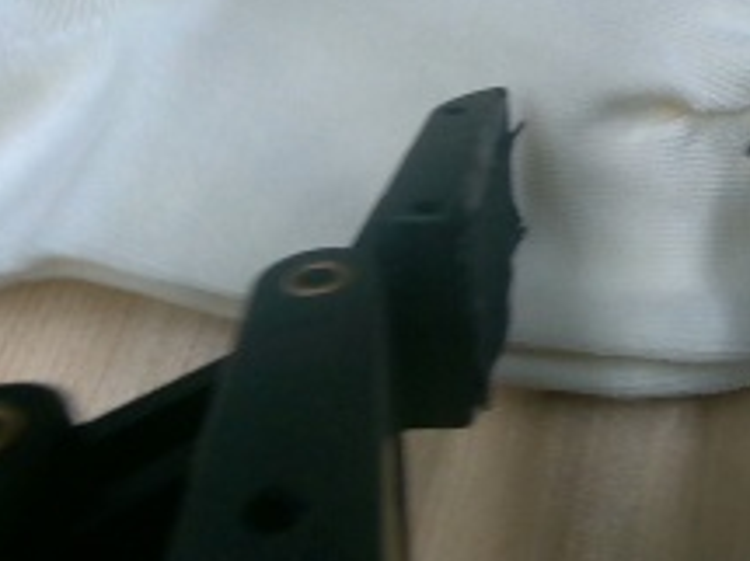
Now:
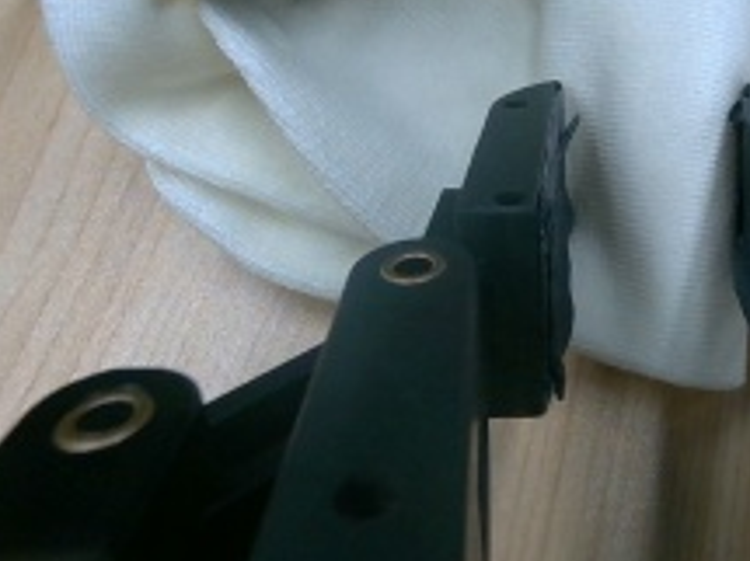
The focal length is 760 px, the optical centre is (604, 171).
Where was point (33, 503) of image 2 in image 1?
on the gripper
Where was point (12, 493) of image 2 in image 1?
on the gripper
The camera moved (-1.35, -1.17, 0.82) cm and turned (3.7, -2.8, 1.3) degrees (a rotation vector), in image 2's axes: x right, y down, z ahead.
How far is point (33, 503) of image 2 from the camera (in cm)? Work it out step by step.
In image 1: it moves with the camera, so can't triangulate
Depth by eye ~ 4.4 cm
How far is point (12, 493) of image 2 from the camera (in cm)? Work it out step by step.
In image 1: it moves with the camera, so can't triangulate
Depth by eye ~ 4.5 cm
